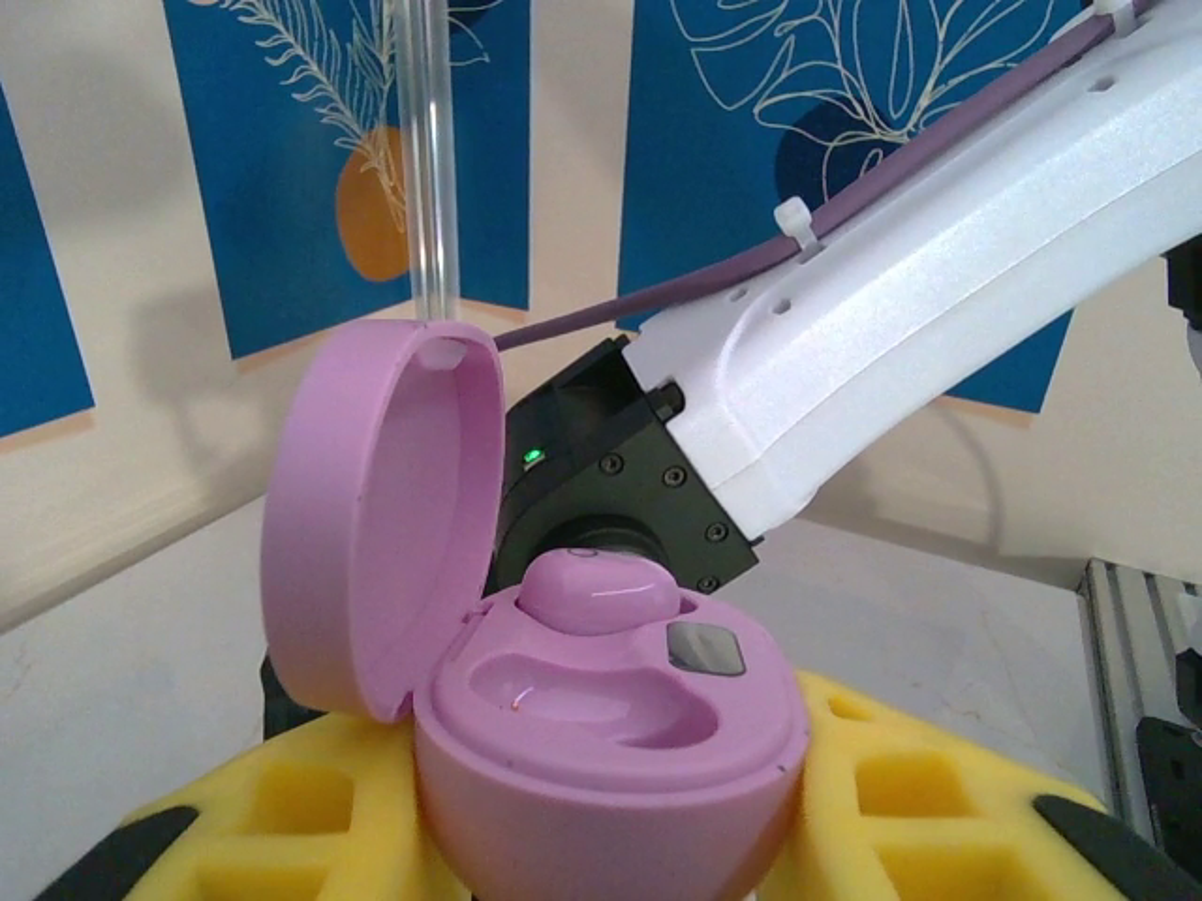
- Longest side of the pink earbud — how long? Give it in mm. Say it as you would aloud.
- twenty millimetres
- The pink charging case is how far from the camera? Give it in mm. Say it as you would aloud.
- seventy millimetres
